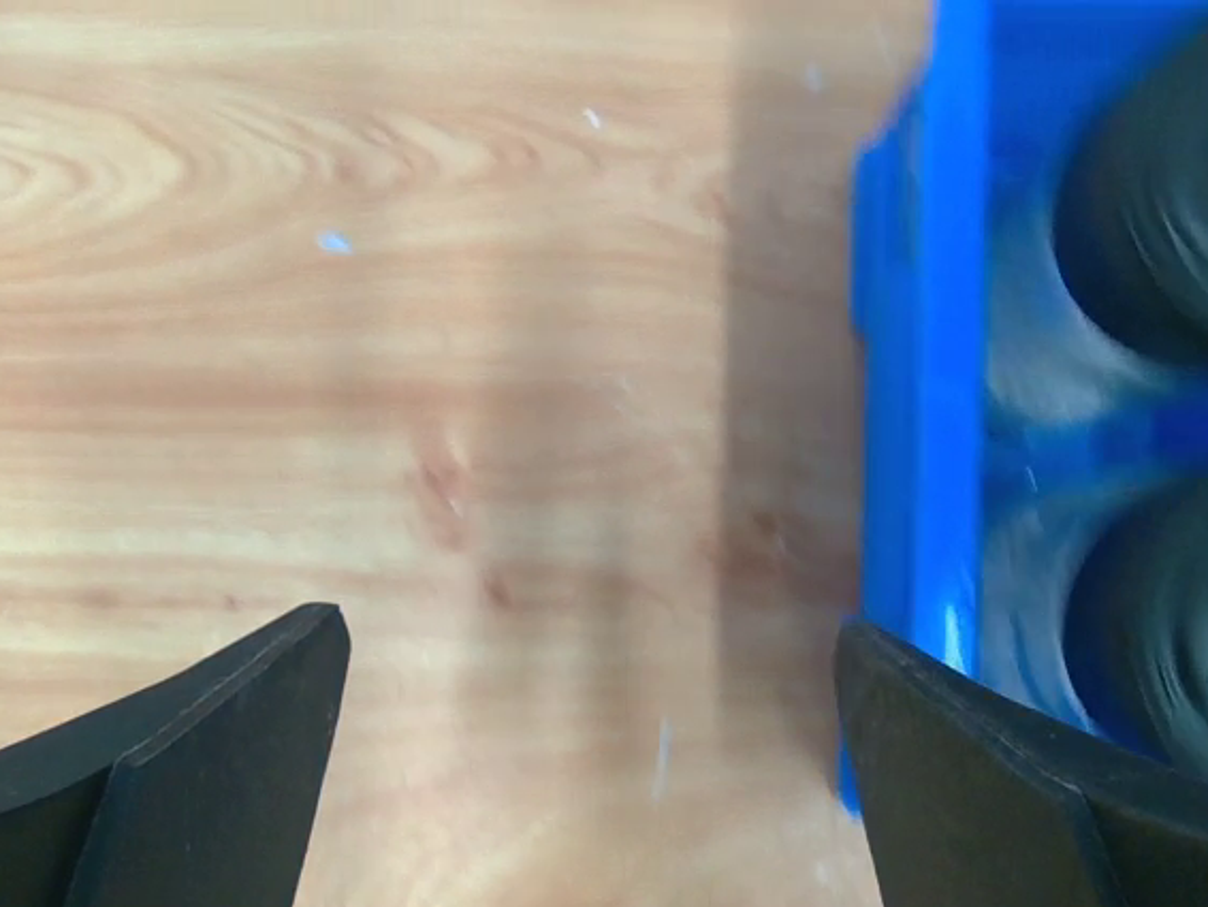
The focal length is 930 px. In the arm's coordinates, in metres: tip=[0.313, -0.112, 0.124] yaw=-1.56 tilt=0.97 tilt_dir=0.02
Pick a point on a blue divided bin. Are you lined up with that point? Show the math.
Blue divided bin: pixel (1036, 58)
Going straight down, the gripper lands at: (595, 625)
Error right in the image ≈ 0.102 m
Error up in the image ≈ 0.135 m
Image right, in the arm's axes = (cos(yaw), sin(yaw)) = (cos(-1.56), sin(-1.56)) = (0.011, -1.000)
Image up, in the arm's axes = (-sin(yaw), cos(yaw)) = (1.000, 0.011)
Move = error right × image right + error up × image up = 0.102 × (0.011, -1.000) + 0.135 × (1.000, 0.011) = (0.136, -0.101) m
New position = tip + move = (0.313, -0.112) + (0.136, -0.101) = (0.449, -0.213) m
Length of the move = √(0.136² + (-0.101)²) = 0.169 m
Lined up (within 0.02 m)? 0.169 ≥ 0.02, so no
